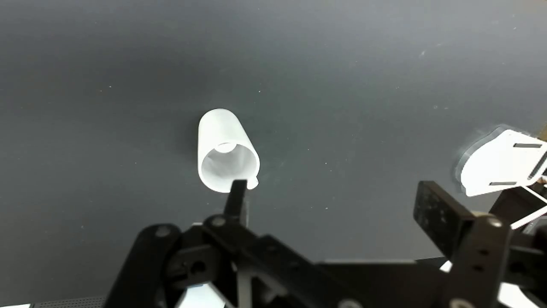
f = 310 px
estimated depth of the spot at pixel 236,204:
129 mm
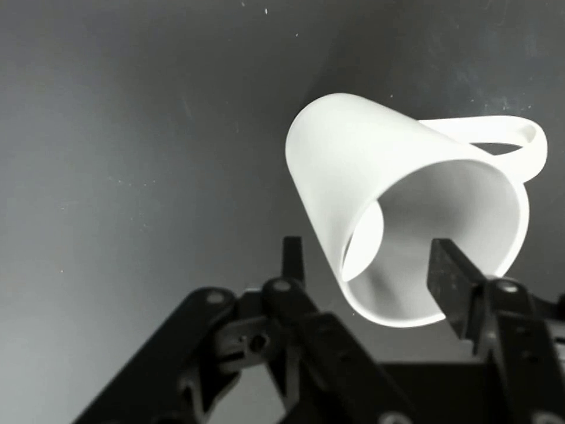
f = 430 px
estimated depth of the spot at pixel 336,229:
173 mm
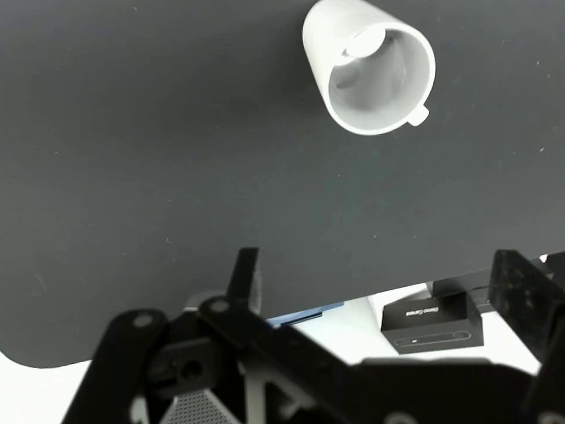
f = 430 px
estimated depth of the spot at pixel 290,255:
599 mm
